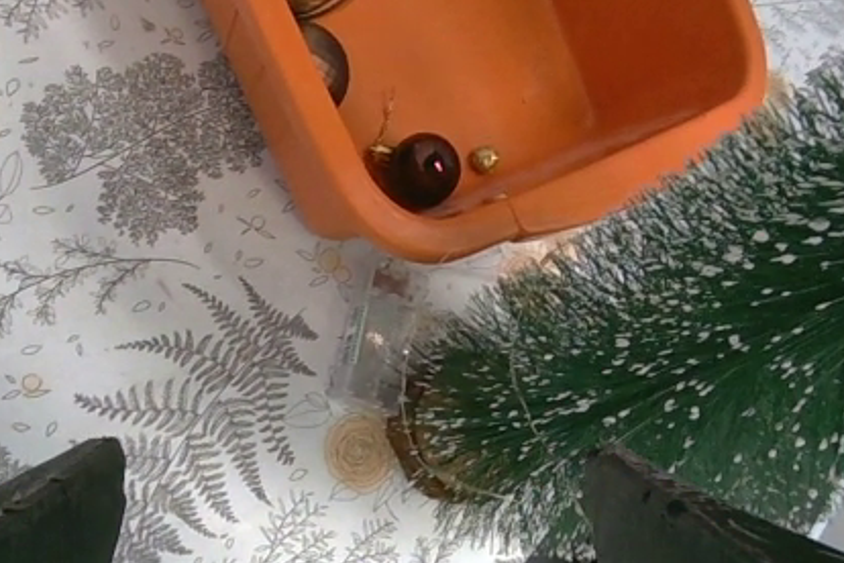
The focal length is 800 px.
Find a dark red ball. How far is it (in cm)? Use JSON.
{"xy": [423, 168], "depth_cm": 40.1}
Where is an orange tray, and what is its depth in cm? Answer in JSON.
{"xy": [582, 39], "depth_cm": 48.3}
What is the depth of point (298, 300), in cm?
40.0
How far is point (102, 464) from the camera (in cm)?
13.8
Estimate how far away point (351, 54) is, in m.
0.424
